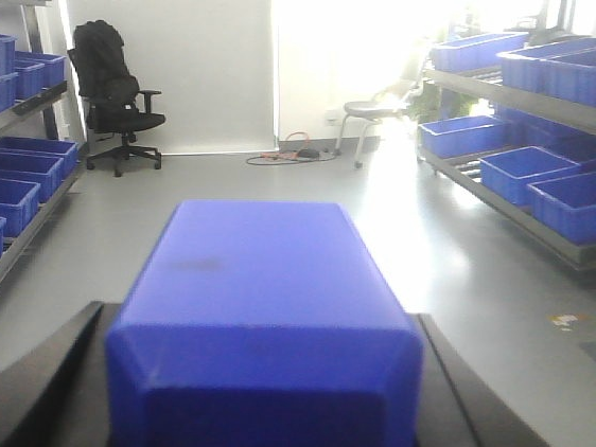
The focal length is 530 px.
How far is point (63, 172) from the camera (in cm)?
304.0
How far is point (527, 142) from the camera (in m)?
3.098
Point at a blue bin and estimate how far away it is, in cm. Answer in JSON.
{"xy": [262, 343], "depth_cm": 7.1}
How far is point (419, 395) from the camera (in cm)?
8.0
